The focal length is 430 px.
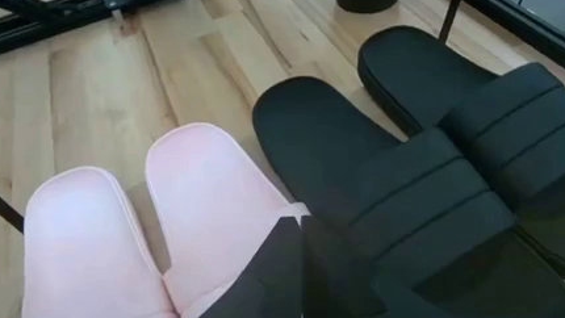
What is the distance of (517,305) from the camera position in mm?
238

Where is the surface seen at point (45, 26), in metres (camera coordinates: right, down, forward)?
(-0.350, -0.195, 0.609)

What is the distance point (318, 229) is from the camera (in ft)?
0.327

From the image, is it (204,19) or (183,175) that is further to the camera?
(204,19)

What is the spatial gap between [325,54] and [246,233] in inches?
12.89

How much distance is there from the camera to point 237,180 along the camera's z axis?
0.301 metres

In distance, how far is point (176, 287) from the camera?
0.230 meters

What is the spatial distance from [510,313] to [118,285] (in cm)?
21.7

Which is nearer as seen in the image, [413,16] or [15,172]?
[15,172]

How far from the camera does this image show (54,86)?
0.538 meters

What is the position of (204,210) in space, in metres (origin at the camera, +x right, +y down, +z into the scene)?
(-0.053, 0.035, 0.286)

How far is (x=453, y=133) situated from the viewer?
28.2 cm

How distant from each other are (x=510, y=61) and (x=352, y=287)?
0.483 meters

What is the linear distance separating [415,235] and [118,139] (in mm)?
343

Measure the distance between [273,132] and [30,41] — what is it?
1.596 feet

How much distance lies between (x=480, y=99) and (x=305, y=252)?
236mm

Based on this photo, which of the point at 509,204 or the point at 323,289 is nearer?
the point at 323,289

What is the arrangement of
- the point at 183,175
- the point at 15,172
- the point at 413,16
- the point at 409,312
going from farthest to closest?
the point at 413,16, the point at 15,172, the point at 183,175, the point at 409,312

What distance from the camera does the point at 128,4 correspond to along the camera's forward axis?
617mm

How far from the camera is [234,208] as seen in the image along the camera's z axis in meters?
0.283

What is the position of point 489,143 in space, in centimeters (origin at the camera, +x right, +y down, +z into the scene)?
(12.7, -0.9, 26.8)

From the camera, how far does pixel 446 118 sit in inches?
11.26

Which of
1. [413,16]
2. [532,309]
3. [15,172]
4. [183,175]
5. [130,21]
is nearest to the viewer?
[532,309]
